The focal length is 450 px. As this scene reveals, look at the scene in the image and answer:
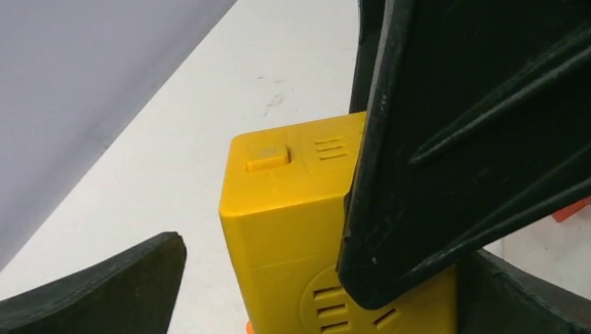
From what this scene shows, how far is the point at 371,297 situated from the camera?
0.330ft

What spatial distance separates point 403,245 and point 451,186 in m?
0.02

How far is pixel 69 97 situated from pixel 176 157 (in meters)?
0.18

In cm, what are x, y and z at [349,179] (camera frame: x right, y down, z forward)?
(1.3, 0.3, 10.7)

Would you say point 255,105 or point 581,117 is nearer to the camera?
point 581,117

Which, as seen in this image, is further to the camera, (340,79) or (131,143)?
(131,143)

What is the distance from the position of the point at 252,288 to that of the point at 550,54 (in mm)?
82

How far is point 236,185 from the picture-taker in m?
0.11

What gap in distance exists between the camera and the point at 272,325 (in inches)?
4.51

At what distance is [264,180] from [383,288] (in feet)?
0.13

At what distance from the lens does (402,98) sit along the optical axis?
8.5cm

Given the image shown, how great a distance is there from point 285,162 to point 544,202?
6.3cm

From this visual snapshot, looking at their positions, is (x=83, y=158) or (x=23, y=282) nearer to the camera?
(x=23, y=282)

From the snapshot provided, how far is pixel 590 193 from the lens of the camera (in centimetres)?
8.1

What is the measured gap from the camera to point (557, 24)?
0.08 metres

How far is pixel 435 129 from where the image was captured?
0.09 m

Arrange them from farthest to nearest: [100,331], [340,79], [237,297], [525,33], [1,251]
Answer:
[1,251]
[340,79]
[237,297]
[100,331]
[525,33]

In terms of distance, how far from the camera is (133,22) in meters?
0.68

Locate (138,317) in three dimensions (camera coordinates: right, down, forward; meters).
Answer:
(-0.042, 0.040, 0.118)

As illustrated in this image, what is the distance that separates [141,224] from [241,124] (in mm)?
180

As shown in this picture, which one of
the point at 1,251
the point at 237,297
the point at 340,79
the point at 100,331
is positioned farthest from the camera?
the point at 1,251

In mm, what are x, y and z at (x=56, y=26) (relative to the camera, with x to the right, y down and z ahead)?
(-305, -180, 601)

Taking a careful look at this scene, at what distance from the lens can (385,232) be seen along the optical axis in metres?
0.10
